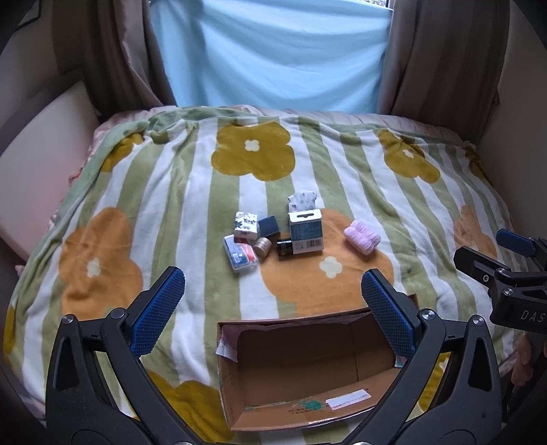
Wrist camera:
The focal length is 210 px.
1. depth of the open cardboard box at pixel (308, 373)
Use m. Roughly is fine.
The camera is 0.30 meters from the open cardboard box at pixel (308, 373).
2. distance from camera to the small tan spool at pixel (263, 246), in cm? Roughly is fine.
It's roughly 44 centimeters from the lens.
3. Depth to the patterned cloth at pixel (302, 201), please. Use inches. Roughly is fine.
Close to 19 inches.
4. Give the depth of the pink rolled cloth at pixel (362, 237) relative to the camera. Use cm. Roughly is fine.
44 centimeters.
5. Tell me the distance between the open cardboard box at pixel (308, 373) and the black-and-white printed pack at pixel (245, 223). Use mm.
I'd say 336 millimeters.
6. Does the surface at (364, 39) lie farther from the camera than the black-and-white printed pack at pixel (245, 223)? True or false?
true
